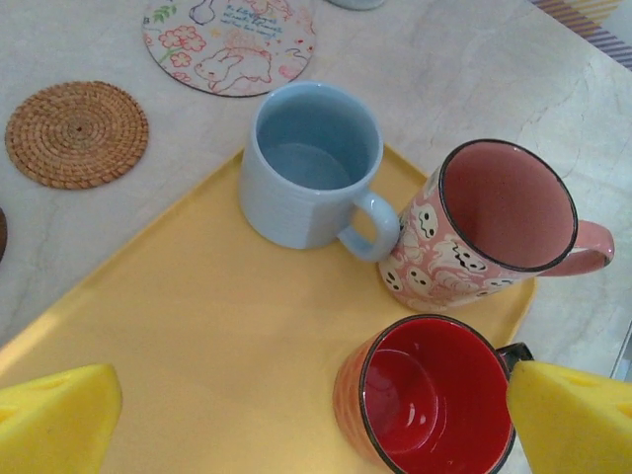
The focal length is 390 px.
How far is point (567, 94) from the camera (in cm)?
45.4
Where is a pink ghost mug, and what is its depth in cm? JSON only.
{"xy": [492, 222], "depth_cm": 27.8}
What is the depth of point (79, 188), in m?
0.302
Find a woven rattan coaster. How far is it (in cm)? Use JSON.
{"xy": [75, 135], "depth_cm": 31.7}
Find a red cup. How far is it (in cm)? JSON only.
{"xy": [420, 392], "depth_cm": 27.8}
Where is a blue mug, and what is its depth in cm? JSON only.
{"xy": [312, 155], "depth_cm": 34.2}
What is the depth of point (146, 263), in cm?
28.7
